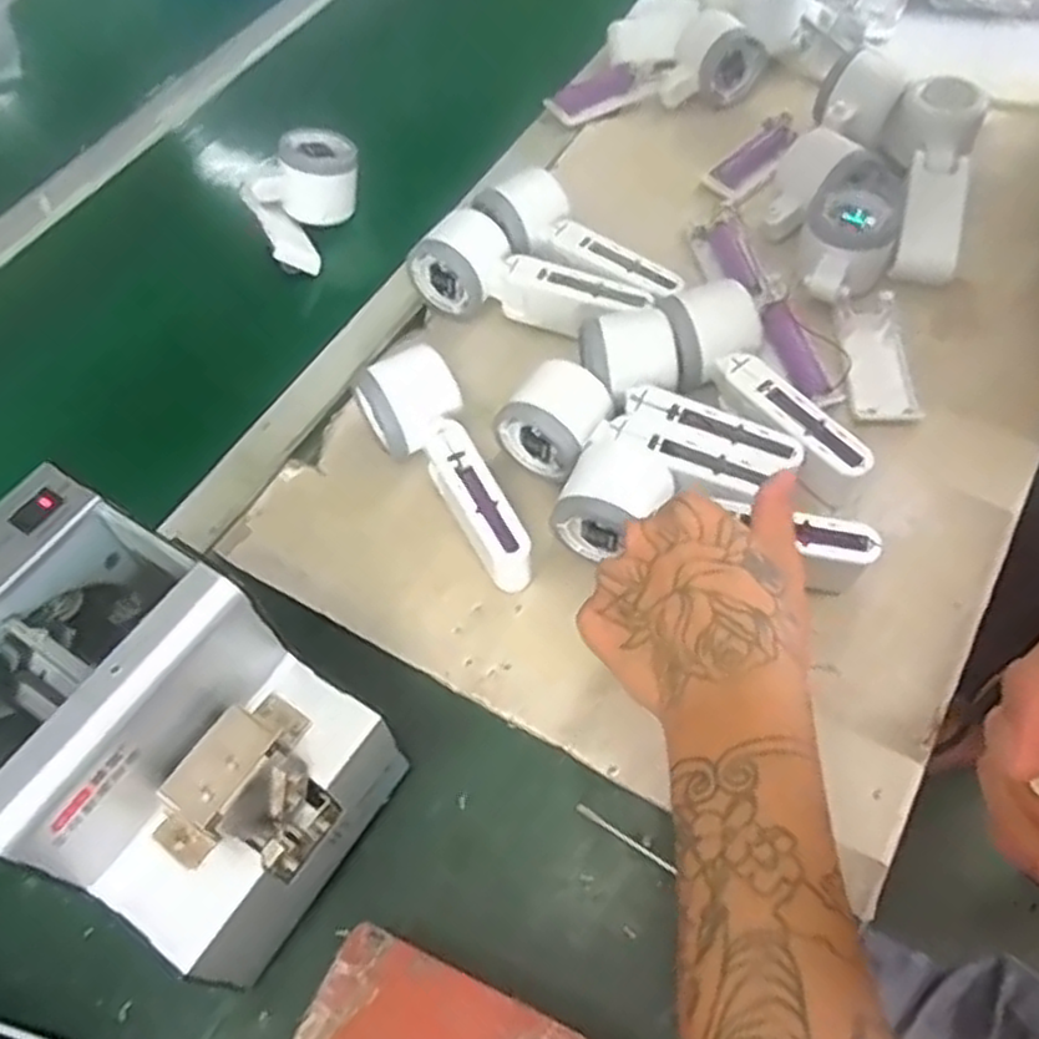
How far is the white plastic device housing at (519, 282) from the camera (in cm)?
58.1
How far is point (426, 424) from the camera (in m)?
0.47
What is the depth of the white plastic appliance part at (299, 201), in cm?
64.6
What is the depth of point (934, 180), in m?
0.56
